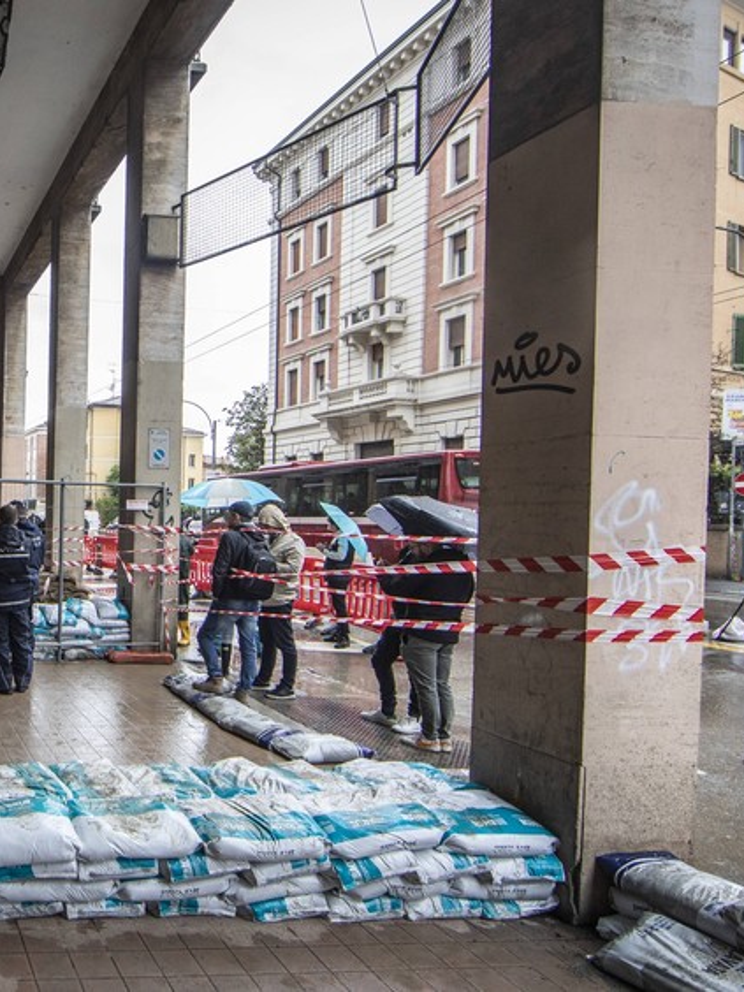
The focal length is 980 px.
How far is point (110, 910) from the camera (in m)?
3.89
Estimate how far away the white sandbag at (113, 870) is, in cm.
387.9
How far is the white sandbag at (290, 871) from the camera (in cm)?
401.6
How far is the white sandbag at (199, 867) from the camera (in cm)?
393.6
